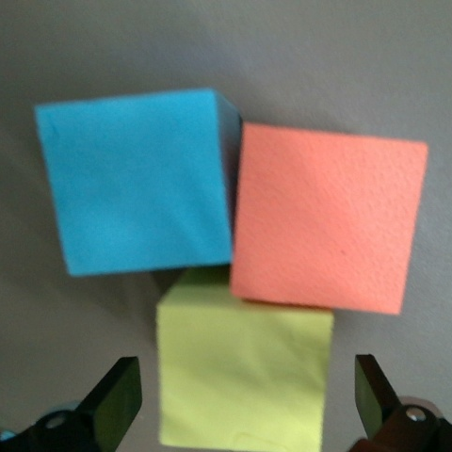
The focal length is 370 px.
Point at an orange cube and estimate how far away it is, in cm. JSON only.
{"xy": [327, 221], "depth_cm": 12.0}
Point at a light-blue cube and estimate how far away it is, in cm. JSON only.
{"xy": [135, 179], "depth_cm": 12.0}
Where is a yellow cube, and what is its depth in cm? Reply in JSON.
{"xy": [245, 372], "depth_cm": 13.6}
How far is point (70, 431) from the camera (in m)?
0.102
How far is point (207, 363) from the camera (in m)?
0.136
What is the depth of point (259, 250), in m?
0.123
